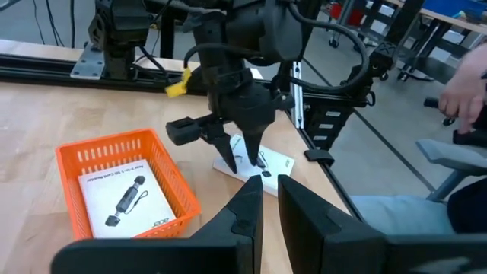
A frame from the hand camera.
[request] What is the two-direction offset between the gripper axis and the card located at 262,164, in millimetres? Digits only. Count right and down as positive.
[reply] 17, 126
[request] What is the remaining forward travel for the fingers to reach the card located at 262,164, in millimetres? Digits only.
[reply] 278
